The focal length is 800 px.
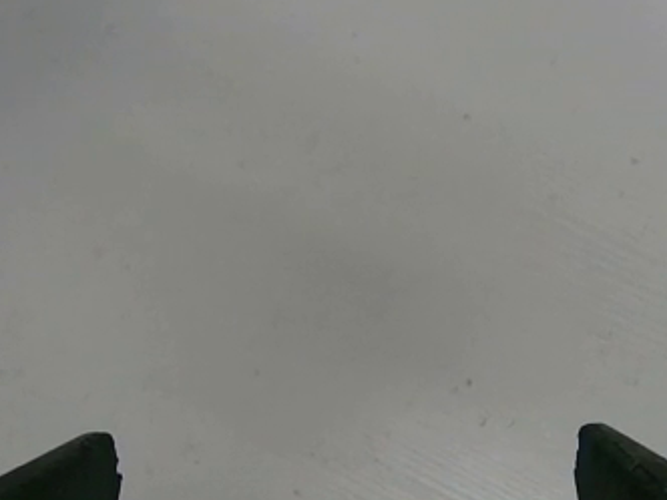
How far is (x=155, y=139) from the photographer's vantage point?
1.340 ft

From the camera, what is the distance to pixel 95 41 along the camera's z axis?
17.15 inches

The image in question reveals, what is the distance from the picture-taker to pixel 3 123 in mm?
415

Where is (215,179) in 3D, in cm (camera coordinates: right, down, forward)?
(-5.7, -3.3, 39.8)

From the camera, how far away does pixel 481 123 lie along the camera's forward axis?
0.407 meters

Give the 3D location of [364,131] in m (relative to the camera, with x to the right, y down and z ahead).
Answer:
(0.016, -0.058, 0.407)

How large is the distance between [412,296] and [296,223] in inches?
2.61

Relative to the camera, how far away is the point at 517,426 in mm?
340

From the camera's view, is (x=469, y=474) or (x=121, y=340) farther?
(x=121, y=340)

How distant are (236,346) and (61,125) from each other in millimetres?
150

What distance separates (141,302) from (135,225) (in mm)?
40

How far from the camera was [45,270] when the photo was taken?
38.0 cm

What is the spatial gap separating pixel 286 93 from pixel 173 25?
0.244 feet

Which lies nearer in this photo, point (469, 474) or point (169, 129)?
point (469, 474)

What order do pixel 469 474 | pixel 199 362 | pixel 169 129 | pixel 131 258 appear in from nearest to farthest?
pixel 469 474
pixel 199 362
pixel 131 258
pixel 169 129

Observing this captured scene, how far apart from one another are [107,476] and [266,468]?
0.658 ft

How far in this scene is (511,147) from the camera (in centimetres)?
40.0

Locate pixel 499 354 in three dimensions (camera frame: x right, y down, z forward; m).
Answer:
(0.075, 0.047, 0.355)

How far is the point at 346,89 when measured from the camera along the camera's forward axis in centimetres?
41.8

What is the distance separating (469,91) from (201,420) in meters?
0.213

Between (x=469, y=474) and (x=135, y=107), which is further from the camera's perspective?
(x=135, y=107)

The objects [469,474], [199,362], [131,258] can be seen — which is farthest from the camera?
[131,258]

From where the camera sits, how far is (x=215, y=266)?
37.8 centimetres
